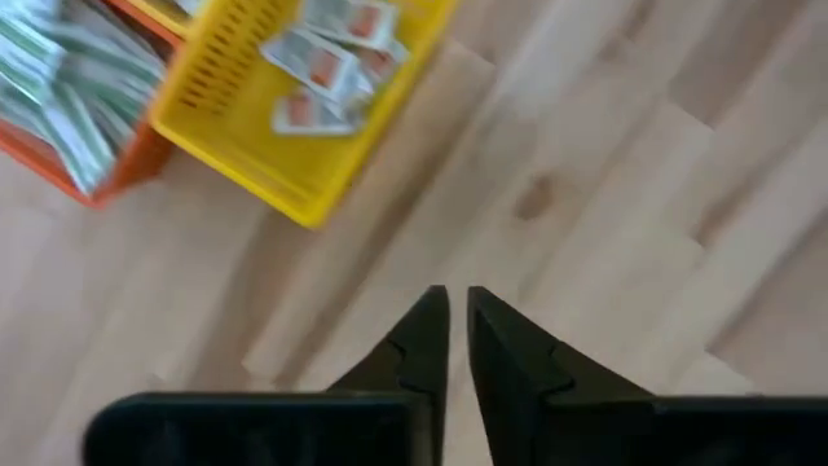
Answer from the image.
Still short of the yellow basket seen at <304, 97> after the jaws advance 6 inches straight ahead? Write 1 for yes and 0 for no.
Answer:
1
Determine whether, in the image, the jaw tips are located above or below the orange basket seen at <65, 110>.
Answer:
Below
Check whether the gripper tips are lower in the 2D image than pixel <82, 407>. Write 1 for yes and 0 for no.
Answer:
0
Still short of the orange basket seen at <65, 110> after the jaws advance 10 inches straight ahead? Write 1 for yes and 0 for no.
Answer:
0
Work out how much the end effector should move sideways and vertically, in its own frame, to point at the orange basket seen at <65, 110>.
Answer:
8.8 inches left; 1.6 inches up
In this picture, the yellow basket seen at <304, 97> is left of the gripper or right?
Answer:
Left
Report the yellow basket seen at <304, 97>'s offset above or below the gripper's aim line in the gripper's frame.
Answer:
1.9 inches up
